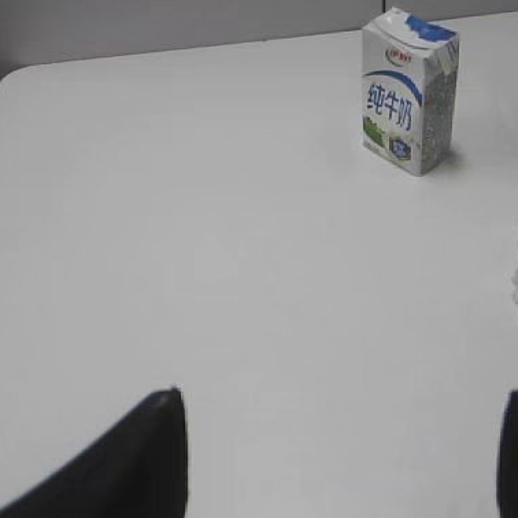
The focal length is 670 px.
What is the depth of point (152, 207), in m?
0.513
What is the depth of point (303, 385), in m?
0.391
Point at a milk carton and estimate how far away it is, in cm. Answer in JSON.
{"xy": [410, 55], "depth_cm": 44.8}
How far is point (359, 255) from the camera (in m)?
0.460
